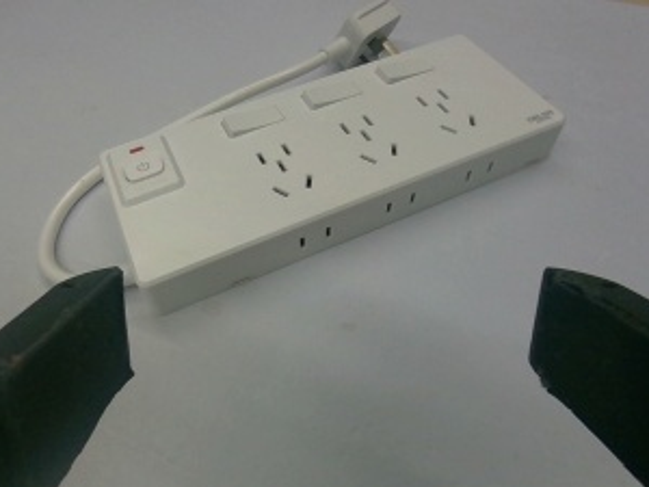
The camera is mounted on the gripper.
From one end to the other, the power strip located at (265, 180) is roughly 21 cm.
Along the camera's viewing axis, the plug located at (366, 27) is 26 cm out.
